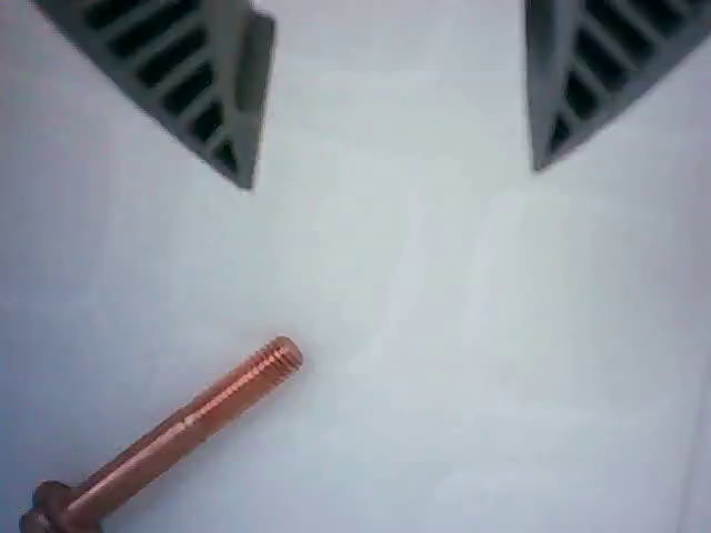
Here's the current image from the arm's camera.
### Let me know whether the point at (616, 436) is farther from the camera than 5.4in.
yep

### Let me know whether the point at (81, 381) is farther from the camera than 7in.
yep

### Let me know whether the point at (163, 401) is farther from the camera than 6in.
yep

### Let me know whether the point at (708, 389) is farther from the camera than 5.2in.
yep

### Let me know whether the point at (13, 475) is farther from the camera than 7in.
yep

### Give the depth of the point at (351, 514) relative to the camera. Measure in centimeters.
around 22.9cm

